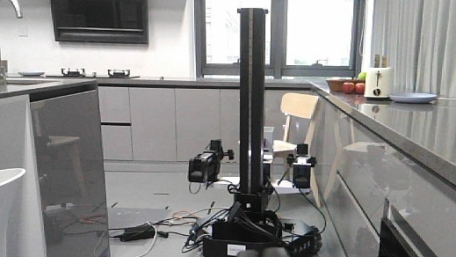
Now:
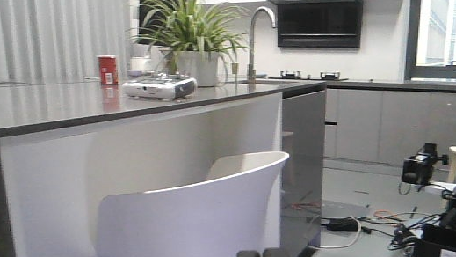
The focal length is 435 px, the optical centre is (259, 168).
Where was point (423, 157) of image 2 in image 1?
[209, 155]
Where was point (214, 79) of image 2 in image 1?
out of view
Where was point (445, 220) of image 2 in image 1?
[231, 214]
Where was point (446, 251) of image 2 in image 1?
[232, 245]
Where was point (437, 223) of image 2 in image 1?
[226, 217]
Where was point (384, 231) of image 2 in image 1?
[181, 233]
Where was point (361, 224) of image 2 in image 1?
[157, 229]
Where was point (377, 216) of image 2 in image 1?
[175, 218]
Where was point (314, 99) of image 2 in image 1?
[84, 100]
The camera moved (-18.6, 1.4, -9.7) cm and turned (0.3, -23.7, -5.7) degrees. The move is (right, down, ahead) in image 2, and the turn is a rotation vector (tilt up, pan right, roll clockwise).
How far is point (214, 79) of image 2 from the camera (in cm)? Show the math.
Same point in image 1: out of view, so can't triangulate
Depth by eye ≈ 167.3 cm
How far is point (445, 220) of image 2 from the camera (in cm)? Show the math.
Same point in image 1: (231, 214)
Lens distortion: small
Corrected for the turn = (231, 214) rotated by (-0.3, 23.7, 5.7) degrees = (412, 225)
Shift in x = 412 - 445 = -33 px
Pixels from centre = 412 - 259 = 153 px
Depth = (focal length * move right - pixels from centre * move ahead) / shift = (435 * (-18.6) - 153 * (-9.7)) / (-33) = (-8091 - (-1484.1)) / (-33) = -6606.9 / (-33) = 200.2 cm
